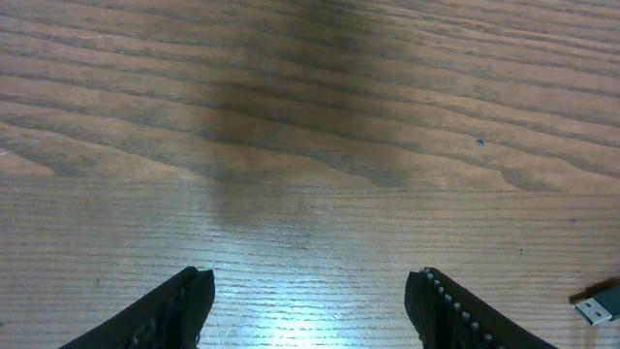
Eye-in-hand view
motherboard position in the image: can't see any motherboard
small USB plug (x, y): (596, 304)
